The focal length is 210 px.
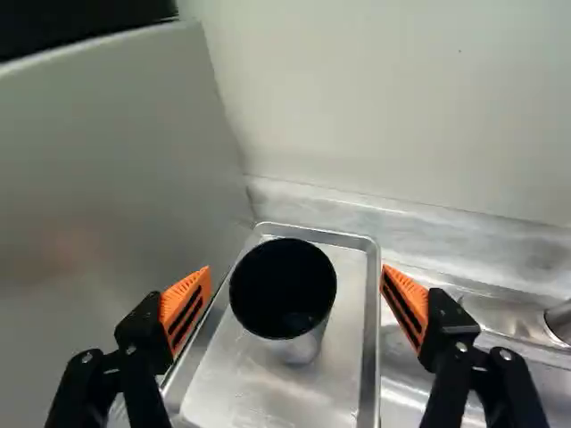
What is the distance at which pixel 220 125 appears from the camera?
0.251 metres

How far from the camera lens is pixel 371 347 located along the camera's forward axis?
27.0 cm

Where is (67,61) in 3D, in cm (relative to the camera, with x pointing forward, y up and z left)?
(11.3, 9.1, 12.7)

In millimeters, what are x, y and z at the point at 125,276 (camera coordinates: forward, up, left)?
(177, -45, 140)

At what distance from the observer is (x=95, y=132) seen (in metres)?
0.136

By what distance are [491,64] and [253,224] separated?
367mm

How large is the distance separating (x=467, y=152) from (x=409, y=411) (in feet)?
1.136

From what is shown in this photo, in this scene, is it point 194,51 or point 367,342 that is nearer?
point 194,51

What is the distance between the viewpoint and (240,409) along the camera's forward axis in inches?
9.63

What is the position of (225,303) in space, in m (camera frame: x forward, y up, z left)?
(0.323, -0.122, 0.104)

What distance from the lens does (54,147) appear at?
118mm

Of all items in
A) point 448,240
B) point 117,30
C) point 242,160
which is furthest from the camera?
point 242,160

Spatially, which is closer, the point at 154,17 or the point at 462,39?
the point at 154,17

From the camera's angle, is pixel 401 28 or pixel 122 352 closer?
pixel 122 352

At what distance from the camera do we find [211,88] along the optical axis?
0.739ft

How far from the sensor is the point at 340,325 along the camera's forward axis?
30.0 centimetres

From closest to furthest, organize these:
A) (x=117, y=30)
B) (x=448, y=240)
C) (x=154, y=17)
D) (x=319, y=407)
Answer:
(x=117, y=30) < (x=154, y=17) < (x=319, y=407) < (x=448, y=240)

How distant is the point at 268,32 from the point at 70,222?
0.885 ft

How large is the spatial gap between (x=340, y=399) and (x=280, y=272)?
166 millimetres

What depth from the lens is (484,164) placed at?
0.267 metres

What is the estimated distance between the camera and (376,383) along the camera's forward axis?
239 millimetres

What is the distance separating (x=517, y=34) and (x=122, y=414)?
51.1cm

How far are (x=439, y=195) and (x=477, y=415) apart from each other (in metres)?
0.275
